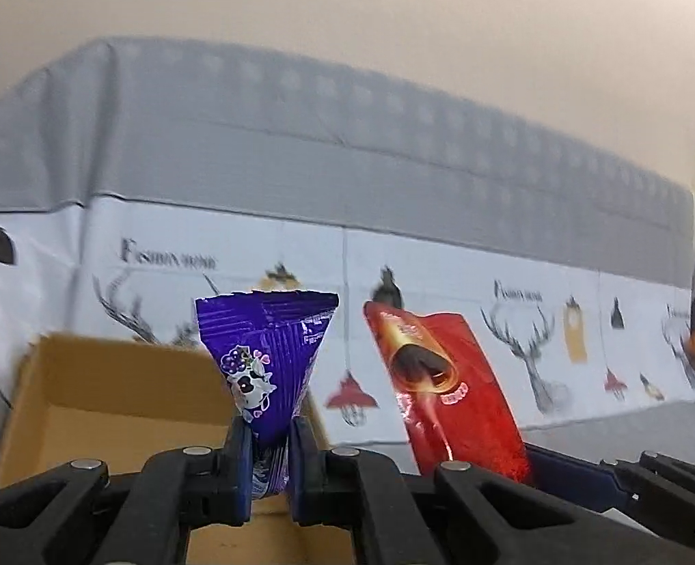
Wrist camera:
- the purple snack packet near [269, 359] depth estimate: 4.8 inches
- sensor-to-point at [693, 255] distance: 45.6 inches
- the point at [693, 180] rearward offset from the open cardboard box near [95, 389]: 28.2 inches
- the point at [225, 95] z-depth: 27.4 inches
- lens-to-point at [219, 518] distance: 3.7 inches
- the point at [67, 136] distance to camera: 23.5 inches
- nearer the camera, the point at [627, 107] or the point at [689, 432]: The point at [689, 432]
